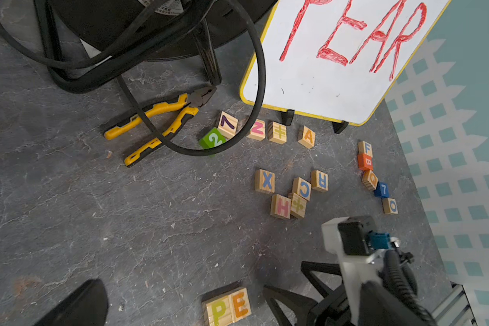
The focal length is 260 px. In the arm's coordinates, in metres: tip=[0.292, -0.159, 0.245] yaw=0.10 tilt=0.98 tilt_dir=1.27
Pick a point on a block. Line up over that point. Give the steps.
Block: pixel (318, 177)
Spot straight below the gripper: (121, 276)
Error right in the image ≈ 0.310 m
Error up in the image ≈ 0.148 m
Image right, in the arm's axes = (cos(yaw), sin(yaw)) = (cos(0.10), sin(0.10)) = (0.995, 0.100)
Image up, in the arm's axes = (-sin(yaw), cos(yaw)) = (-0.100, 0.995)
Move = error right * image right + error up * image up = 0.310 * (0.995, 0.100) + 0.148 * (-0.100, 0.995) = (0.294, 0.178) m
Target = tip + move = (0.292, -0.159) + (0.294, 0.178) = (0.586, 0.019) m
Distance to move = sqrt(0.294^2 + 0.178^2) = 0.344 m
Lined up to begin with (within 0.02 m)? 0.344 >= 0.02, so no
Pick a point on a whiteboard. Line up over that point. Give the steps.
Whiteboard: pixel (332, 82)
Spot straight below the gripper: (121, 276)
Error right in the image ≈ 0.296 m
Error up in the image ≈ 0.293 m
Image right, in the arm's axes = (cos(yaw), sin(yaw)) = (cos(0.10), sin(0.10)) = (0.995, 0.100)
Image up, in the arm's axes = (-sin(yaw), cos(yaw)) = (-0.100, 0.995)
Move = error right * image right + error up * image up = 0.296 * (0.995, 0.100) + 0.293 * (-0.100, 0.995) = (0.265, 0.321) m
Target = tip + move = (0.292, -0.159) + (0.265, 0.321) = (0.557, 0.162) m
Distance to move = sqrt(0.265^2 + 0.321^2) = 0.416 m
Lined up to begin with (within 0.02 m)? 0.416 >= 0.02, so no
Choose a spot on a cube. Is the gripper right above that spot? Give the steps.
Cube: pixel (264, 177)
Spot straight below the gripper: (121, 276)
Error right in the image ≈ 0.187 m
Error up in the image ≈ 0.129 m
Image right, in the arm's axes = (cos(yaw), sin(yaw)) = (cos(0.10), sin(0.10)) = (0.995, 0.100)
Image up, in the arm's axes = (-sin(yaw), cos(yaw)) = (-0.100, 0.995)
Move = error right * image right + error up * image up = 0.187 * (0.995, 0.100) + 0.129 * (-0.100, 0.995) = (0.173, 0.147) m
Target = tip + move = (0.292, -0.159) + (0.173, 0.147) = (0.465, -0.012) m
Distance to move = sqrt(0.173^2 + 0.147^2) = 0.227 m
Lined up (within 0.02 m)? 0.227 >= 0.02, so no
